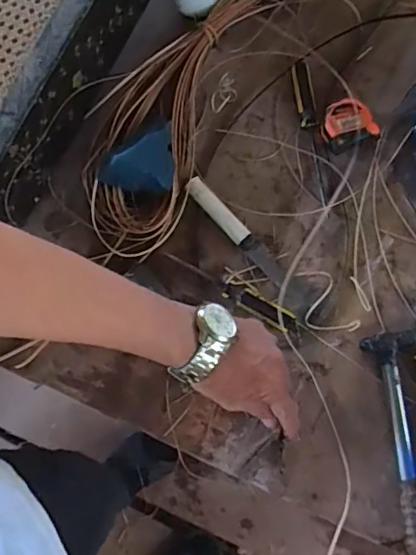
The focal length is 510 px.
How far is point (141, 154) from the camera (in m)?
0.557
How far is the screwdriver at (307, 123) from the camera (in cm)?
62.9
